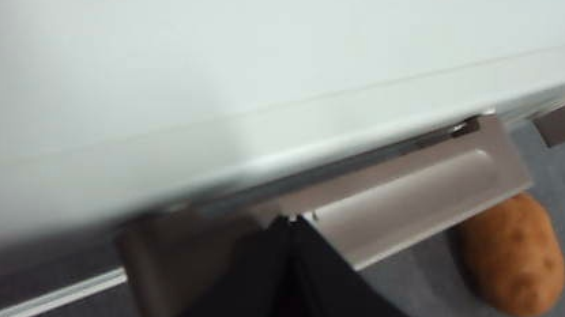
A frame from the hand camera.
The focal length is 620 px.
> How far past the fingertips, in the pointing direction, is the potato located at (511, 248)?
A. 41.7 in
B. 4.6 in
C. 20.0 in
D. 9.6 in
D.
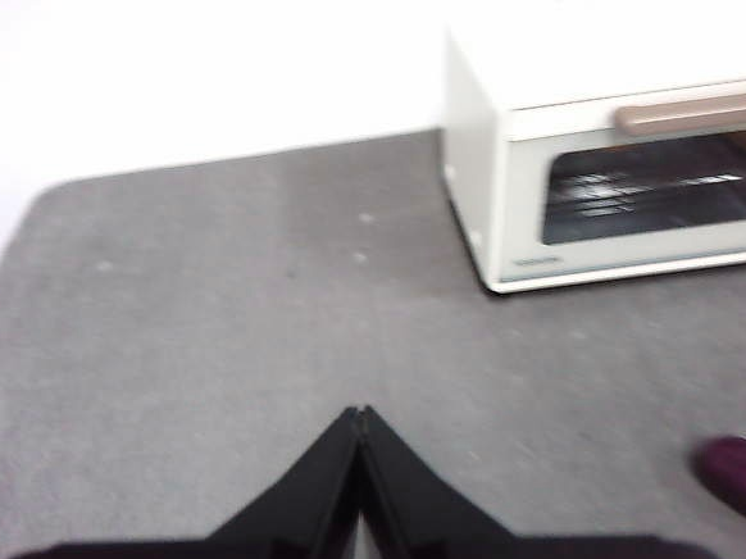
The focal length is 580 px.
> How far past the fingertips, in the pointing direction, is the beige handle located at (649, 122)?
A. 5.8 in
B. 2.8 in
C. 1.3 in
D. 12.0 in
D.
